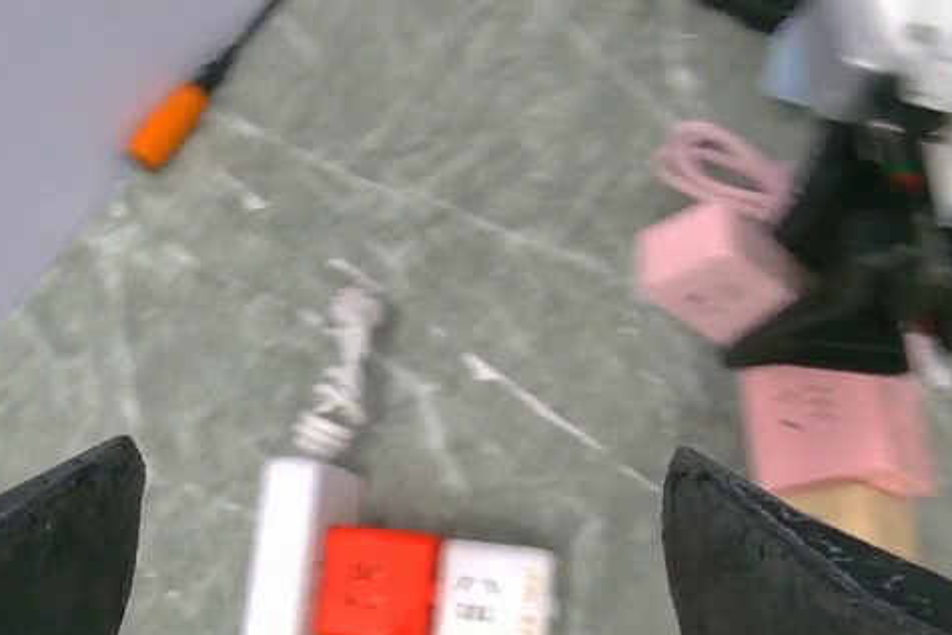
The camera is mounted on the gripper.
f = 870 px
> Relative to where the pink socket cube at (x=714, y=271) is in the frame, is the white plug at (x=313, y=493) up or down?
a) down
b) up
a)
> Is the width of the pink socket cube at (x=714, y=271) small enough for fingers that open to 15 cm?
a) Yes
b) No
a)
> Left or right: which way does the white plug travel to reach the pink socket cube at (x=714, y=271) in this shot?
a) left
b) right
b)
